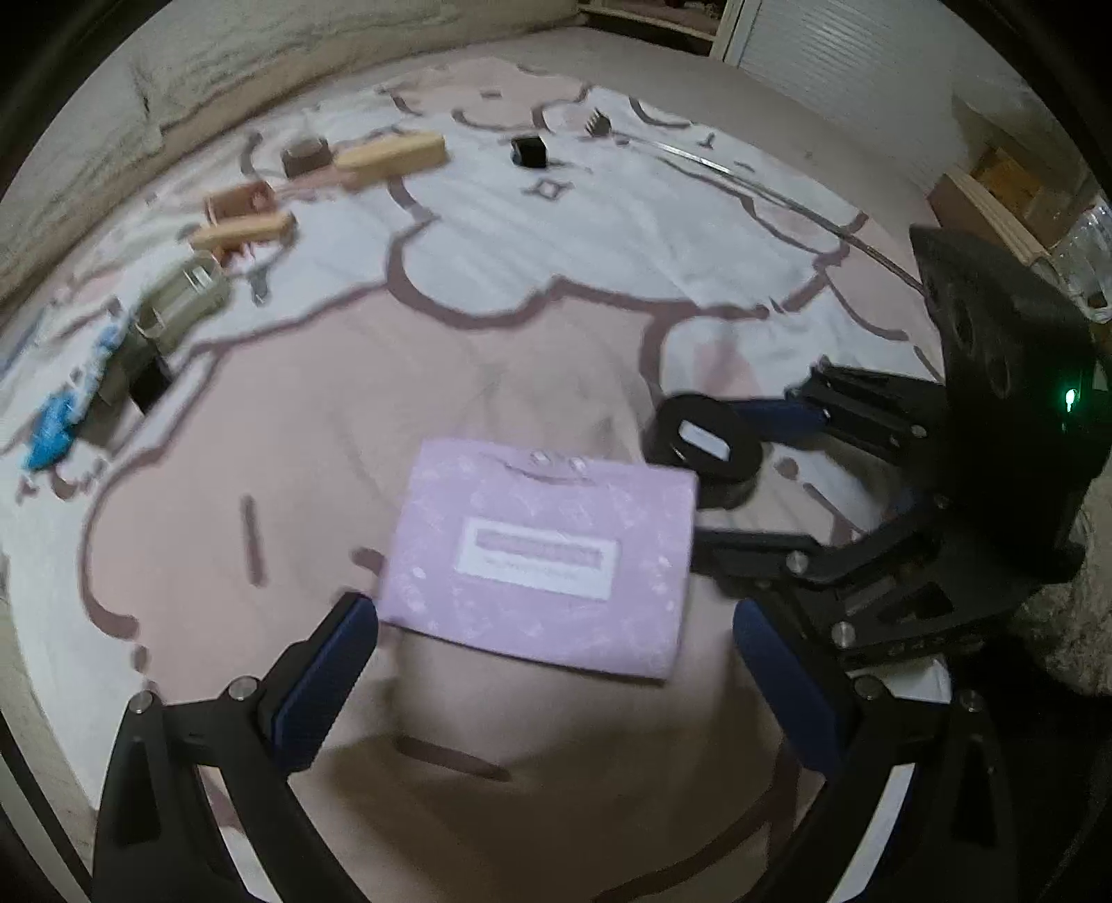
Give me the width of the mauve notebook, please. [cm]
6.6 centimeters or so.

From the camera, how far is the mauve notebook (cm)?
Maybe 13.0 centimeters.

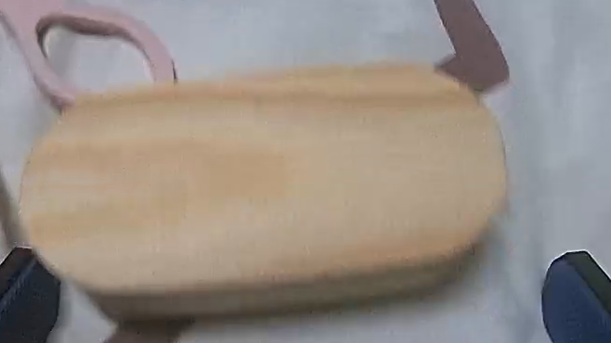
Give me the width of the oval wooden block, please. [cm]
4.0 centimeters or so.

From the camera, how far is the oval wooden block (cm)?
Maybe 9.0 centimeters.

